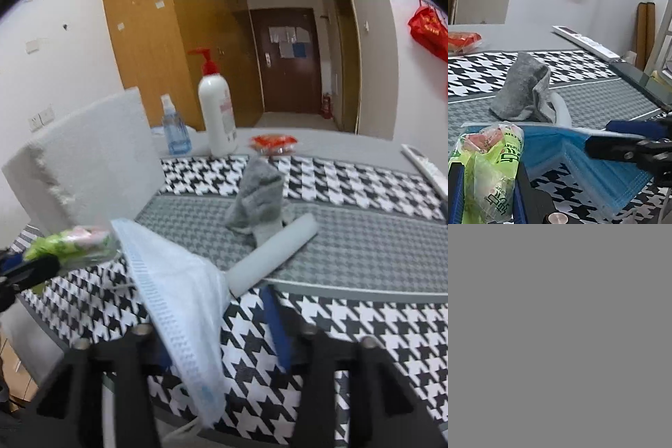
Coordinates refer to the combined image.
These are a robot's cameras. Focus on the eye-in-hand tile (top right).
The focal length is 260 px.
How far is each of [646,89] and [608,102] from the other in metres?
0.117

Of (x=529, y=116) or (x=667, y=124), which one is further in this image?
(x=529, y=116)

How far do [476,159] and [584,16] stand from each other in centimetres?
187.9

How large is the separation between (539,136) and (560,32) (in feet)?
1.567

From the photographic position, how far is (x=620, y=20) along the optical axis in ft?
7.021

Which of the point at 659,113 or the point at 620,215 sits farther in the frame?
the point at 659,113

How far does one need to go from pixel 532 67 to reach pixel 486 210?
0.211m

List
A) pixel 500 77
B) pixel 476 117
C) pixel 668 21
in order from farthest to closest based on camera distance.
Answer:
1. pixel 668 21
2. pixel 500 77
3. pixel 476 117

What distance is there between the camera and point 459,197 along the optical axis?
8.9 centimetres

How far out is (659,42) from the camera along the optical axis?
4.694 ft

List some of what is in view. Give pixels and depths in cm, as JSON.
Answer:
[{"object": "green plastic packet", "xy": [491, 180], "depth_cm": 9.8}]

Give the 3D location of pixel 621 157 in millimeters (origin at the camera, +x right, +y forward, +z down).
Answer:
(46, 185, 33)

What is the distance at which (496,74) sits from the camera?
0.378 meters

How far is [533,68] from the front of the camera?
0.946 feet

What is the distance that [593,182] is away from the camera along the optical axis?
21.6 cm

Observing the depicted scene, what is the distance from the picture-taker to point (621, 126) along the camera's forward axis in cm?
24.5

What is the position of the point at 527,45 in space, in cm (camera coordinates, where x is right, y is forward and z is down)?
(-6.3, 51.8, -13.7)

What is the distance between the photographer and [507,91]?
0.944 ft
